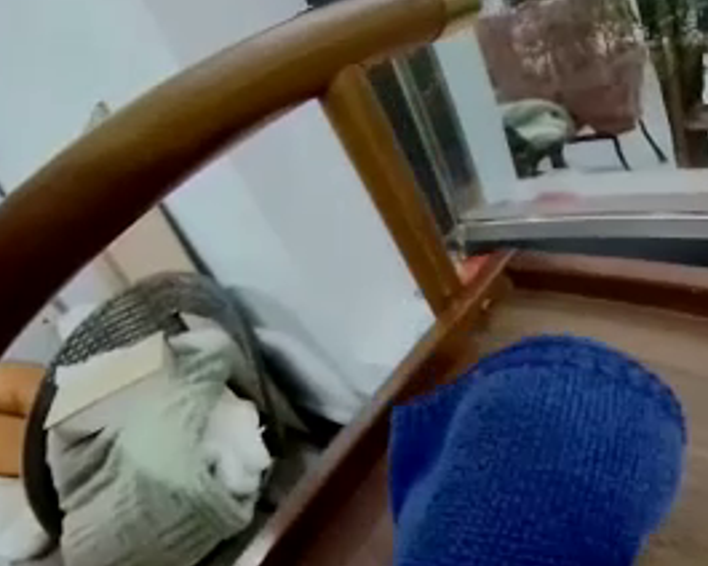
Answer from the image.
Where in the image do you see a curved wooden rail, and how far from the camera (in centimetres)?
x=145, y=132, 10 centimetres
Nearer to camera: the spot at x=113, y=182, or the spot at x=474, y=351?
spot at x=113, y=182
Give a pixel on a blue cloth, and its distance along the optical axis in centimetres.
x=516, y=505, 5 centimetres
